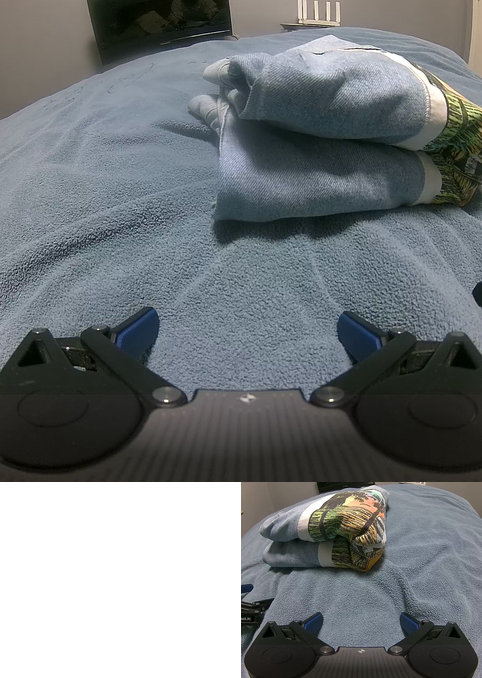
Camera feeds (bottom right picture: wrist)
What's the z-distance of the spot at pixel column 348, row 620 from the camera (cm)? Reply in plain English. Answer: Measured from the camera, the spot at pixel column 348, row 620 is 12cm away.
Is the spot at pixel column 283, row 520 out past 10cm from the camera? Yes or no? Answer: Yes.
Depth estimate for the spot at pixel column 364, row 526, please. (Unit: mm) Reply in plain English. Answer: The spot at pixel column 364, row 526 has a depth from the camera of 118mm.
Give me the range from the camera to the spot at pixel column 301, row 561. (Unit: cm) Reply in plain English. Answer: The distance from the camera to the spot at pixel column 301, row 561 is 16cm.
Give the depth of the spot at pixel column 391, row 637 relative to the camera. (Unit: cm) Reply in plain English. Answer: Looking through the camera, the spot at pixel column 391, row 637 is about 11cm away.
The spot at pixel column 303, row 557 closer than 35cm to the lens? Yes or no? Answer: Yes.
